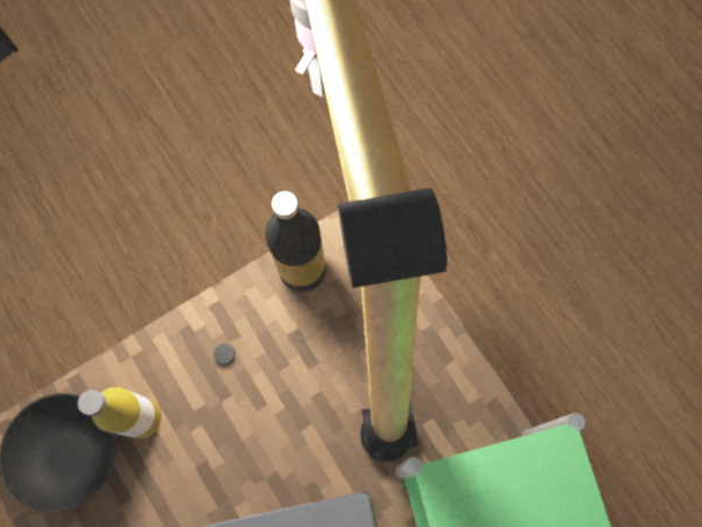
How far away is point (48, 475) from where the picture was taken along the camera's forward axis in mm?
1158

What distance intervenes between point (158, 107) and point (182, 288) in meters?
0.53

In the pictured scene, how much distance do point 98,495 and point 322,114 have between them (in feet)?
4.20

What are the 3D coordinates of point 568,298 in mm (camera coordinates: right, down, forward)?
(566, 90, 1991)

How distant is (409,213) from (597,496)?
541 millimetres

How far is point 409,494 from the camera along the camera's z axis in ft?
3.75

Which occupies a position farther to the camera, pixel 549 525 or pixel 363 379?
pixel 363 379

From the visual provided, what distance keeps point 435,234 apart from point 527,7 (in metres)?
1.93

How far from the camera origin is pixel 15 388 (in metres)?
1.95

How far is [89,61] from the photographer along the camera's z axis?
7.223ft

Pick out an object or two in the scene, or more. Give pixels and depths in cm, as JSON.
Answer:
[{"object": "cap", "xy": [224, 354], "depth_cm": 119.9}, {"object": "bowl", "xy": [55, 454], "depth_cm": 116.8}, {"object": "bottle", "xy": [121, 412], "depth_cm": 102.5}]

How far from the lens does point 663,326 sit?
6.449 feet

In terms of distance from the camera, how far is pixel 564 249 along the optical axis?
2.03 m

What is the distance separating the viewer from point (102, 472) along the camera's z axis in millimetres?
1147

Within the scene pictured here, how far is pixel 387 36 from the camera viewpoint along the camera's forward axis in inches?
87.11

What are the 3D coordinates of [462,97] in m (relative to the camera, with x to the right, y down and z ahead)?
(0.313, -0.464, 2.155)
